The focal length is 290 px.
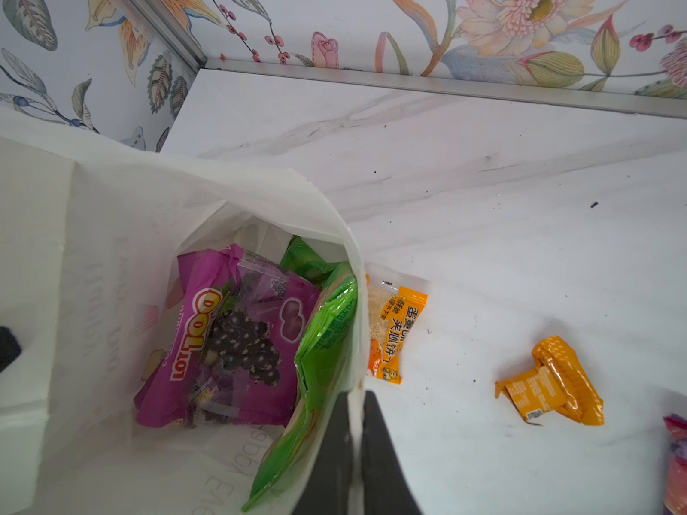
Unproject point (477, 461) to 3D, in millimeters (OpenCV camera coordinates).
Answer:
(126, 179, 275)

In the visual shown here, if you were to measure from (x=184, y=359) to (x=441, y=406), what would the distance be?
0.779ft

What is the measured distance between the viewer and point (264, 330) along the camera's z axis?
0.791 feet

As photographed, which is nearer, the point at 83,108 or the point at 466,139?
the point at 466,139

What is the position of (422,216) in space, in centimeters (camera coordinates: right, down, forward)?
(9.5, -4.8, 34.2)

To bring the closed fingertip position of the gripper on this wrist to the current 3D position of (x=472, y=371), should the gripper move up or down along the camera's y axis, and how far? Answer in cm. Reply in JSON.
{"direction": "down", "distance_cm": 6.1}

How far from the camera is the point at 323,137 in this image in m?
0.408

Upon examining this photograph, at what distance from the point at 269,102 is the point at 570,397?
0.508 metres

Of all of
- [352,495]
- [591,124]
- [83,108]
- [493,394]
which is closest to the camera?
[352,495]

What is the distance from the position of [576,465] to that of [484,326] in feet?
0.415

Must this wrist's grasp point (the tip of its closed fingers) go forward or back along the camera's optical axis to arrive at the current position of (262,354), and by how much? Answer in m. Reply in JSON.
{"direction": "forward", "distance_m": 0.142}

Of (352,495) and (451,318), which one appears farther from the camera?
(451,318)

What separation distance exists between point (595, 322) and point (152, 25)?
0.726 m

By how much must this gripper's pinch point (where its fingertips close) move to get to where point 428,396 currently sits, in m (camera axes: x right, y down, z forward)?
(0.086, 0.087, 0.202)

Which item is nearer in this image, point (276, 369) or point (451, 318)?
point (276, 369)

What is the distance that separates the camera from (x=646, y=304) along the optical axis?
0.859 feet

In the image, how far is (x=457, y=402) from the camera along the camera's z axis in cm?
29.0

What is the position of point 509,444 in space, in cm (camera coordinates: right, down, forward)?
(15.4, 16.2, 27.0)

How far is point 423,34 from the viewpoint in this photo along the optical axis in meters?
0.354

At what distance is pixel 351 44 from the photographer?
40.6 cm

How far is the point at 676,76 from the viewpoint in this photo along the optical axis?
294 mm

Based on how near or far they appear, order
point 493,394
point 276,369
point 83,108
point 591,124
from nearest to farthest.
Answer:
point 276,369 → point 493,394 → point 591,124 → point 83,108

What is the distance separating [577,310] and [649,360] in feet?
0.207

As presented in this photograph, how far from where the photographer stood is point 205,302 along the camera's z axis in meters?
0.216

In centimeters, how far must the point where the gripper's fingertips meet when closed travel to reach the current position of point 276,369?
16.1

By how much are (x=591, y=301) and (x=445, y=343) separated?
14.5cm

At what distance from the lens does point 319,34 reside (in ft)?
1.344
